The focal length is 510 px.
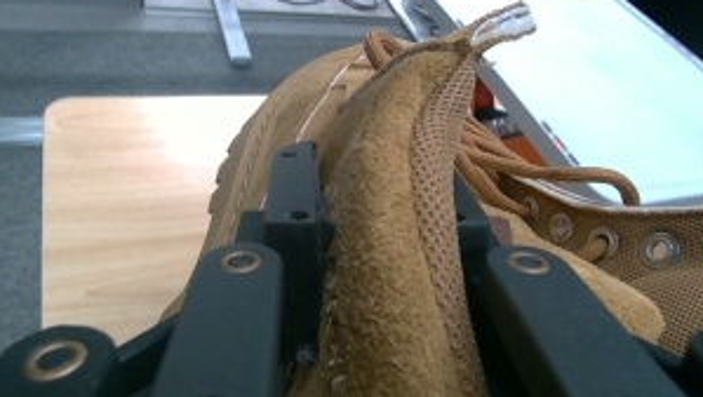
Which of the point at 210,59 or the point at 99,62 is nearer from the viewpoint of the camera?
the point at 99,62

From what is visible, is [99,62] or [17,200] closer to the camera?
[17,200]

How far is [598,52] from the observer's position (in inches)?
16.02

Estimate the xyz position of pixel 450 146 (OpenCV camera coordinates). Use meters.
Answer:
(0.018, -0.010, 0.094)

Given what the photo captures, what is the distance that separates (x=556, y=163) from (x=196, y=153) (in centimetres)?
29.0

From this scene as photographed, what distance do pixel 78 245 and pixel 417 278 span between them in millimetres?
342

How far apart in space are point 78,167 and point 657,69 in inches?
18.49

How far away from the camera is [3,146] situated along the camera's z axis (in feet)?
3.591

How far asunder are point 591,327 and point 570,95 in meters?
0.318

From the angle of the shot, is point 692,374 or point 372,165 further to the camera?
point 372,165

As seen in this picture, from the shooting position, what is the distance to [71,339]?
0.061 meters

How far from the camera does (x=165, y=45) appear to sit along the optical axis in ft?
4.915

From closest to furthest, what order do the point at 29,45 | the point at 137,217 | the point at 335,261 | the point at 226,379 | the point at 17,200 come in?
the point at 226,379, the point at 335,261, the point at 137,217, the point at 17,200, the point at 29,45

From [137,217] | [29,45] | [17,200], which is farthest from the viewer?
[29,45]

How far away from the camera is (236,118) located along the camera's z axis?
48.3cm

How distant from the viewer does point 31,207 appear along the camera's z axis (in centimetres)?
102.5

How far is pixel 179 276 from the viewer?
0.359 meters

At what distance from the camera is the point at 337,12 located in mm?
1933

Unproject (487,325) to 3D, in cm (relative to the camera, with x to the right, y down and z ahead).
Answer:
(2.0, 1.9, 7.8)

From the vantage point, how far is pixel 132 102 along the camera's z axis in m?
0.455

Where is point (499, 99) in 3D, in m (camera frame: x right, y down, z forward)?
(0.095, -0.064, 0.333)

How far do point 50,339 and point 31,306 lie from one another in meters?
1.026

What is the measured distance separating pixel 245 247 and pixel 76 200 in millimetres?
351
